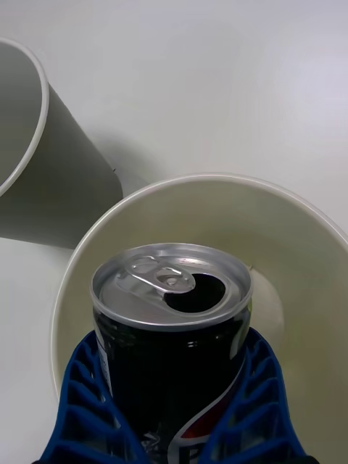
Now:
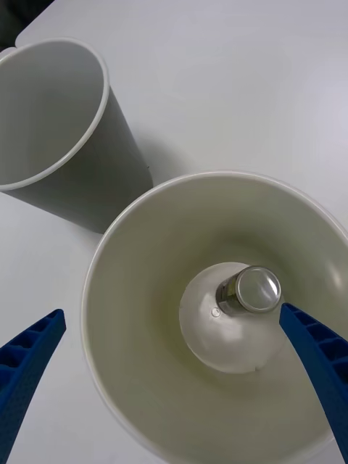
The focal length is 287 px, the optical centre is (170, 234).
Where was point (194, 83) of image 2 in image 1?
[149, 71]
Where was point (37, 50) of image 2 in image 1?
out of view
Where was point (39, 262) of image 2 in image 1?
[13, 291]
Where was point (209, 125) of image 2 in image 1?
[171, 114]
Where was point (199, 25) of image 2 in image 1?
[144, 8]
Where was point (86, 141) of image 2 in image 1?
[32, 153]
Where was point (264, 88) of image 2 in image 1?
[224, 67]
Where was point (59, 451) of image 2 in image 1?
out of view
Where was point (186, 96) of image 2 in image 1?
[143, 86]
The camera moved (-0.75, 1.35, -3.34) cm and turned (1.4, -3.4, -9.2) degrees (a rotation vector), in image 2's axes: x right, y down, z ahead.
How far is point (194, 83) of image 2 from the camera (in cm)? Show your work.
Match in image 1: (149, 71)
Lens distortion: small
With the camera's turn undone = (149, 71) rotated by (-1.4, 3.4, 9.2) degrees = (192, 80)
Shift in y = 80 - 83 = -3 px, too small to triangulate
Estimated depth ~ 56.3 cm
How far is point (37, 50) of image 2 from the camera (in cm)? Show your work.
Match in image 1: out of view, so can't triangulate
Estimated depth ~ 36.1 cm
